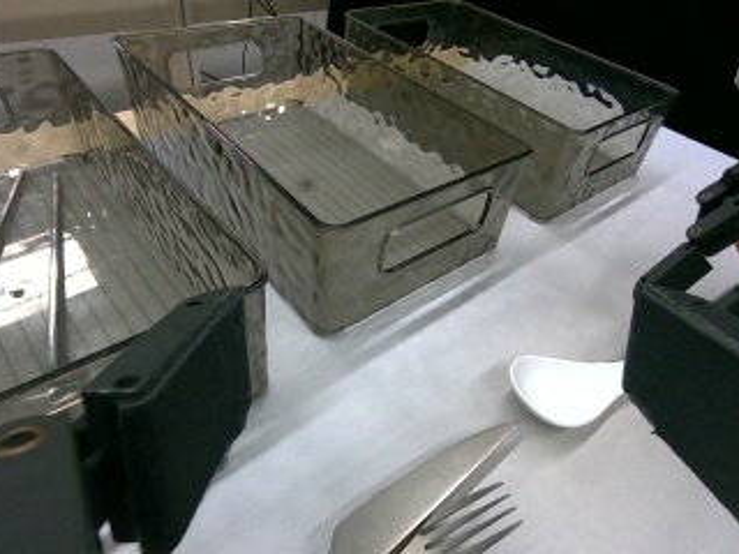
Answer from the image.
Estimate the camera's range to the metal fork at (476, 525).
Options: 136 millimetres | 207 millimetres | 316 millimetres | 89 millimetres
207 millimetres
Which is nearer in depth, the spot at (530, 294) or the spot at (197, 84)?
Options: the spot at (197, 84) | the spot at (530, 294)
the spot at (530, 294)
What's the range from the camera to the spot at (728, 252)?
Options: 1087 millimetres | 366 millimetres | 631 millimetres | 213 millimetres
366 millimetres
